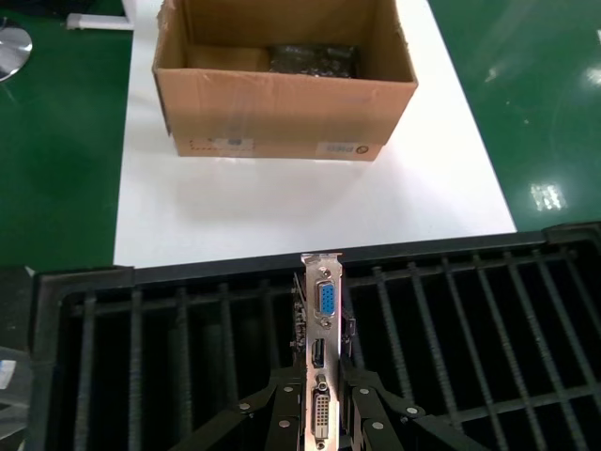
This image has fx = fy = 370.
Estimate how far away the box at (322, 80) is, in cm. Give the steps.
True span: about 29.8 cm
Edges: (156, 80), (415, 80)
Span in the image = 415 - 156 = 259 px
Distance = focal length * true span / span in the image = 370 * 29.8 / 259 = 42.6 cm
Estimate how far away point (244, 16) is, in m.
0.60
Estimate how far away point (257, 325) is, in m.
0.36
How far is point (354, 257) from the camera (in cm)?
35.9
